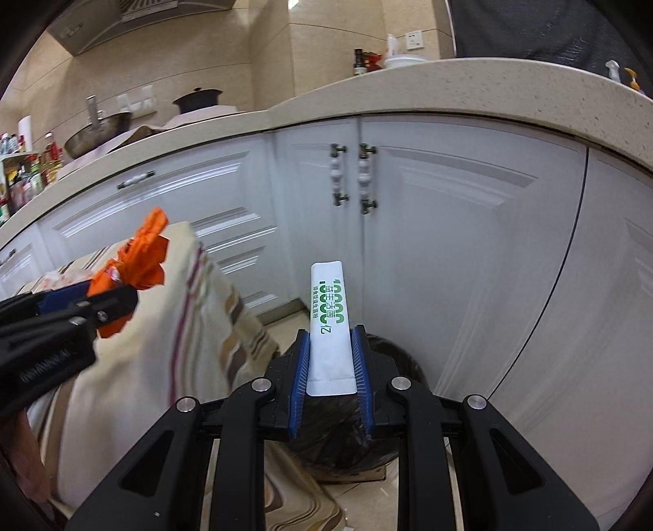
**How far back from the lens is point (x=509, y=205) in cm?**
21.1 centimetres

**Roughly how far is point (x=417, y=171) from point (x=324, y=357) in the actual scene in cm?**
29.2 centimetres

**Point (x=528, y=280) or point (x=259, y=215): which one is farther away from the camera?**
point (x=259, y=215)

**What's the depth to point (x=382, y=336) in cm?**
53.7 centimetres

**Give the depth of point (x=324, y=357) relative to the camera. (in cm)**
11.2 centimetres

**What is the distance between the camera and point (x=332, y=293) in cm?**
14.4 centimetres

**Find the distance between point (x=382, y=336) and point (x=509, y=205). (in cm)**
39.6 centimetres

